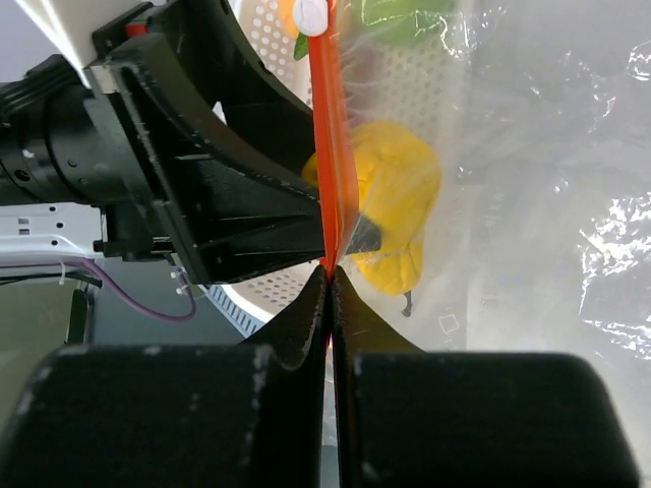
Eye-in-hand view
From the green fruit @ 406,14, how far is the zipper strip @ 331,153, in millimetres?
230mm
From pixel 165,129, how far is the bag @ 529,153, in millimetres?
271mm
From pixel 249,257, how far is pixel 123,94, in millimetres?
85mm
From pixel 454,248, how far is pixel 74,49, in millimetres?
293mm
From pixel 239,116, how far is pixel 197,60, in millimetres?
35mm
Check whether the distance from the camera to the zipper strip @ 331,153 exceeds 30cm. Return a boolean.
false
